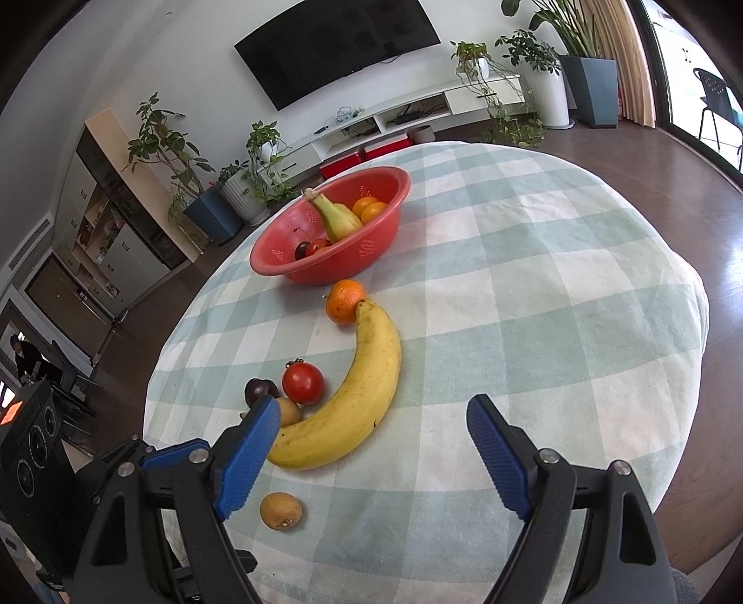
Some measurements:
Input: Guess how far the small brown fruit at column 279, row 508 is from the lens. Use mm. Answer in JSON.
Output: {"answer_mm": 138}
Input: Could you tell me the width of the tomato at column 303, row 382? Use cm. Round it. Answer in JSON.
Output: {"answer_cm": 3}
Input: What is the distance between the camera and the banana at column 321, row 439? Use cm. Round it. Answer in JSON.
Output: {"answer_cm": 15}
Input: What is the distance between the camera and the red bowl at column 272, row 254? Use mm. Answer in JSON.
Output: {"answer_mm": 316}
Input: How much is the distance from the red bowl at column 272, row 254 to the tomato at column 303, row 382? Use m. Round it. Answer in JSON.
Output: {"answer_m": 0.19}
